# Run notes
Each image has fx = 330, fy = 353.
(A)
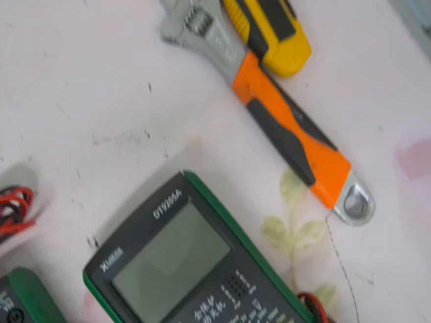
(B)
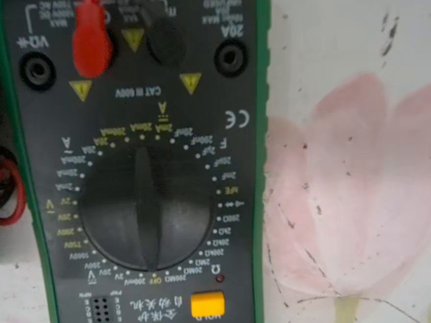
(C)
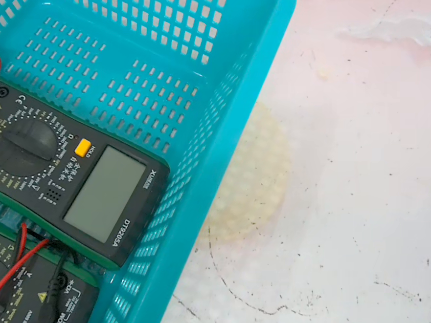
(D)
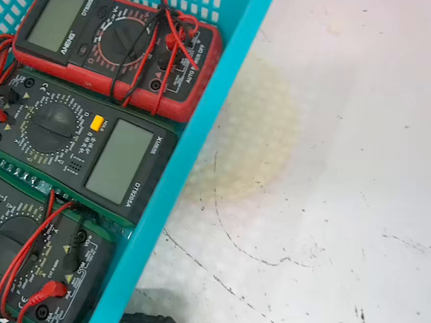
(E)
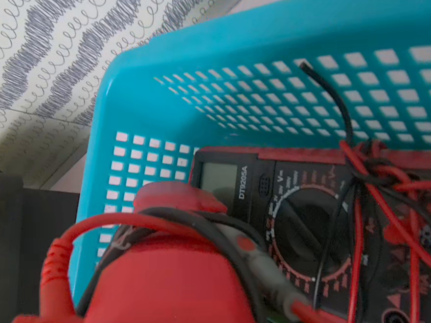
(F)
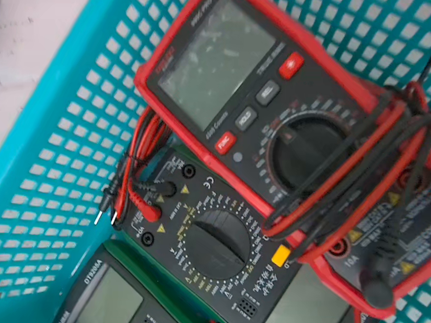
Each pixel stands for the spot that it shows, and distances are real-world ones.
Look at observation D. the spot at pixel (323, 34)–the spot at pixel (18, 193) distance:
31.4 cm.
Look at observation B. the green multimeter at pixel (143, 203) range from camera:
10.2 cm.
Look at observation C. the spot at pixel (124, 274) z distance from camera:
23.2 cm.
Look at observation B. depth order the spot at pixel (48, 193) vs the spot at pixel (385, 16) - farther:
The spot at pixel (385, 16).
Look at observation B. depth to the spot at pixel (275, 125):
13.4 cm.
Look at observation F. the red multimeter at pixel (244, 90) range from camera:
17.5 cm.
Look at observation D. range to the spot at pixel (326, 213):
28.8 cm.
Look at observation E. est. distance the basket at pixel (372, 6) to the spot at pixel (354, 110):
6.7 cm.
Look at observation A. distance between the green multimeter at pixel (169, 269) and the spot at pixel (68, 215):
7.8 cm.
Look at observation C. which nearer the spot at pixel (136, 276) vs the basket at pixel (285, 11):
The spot at pixel (136, 276).
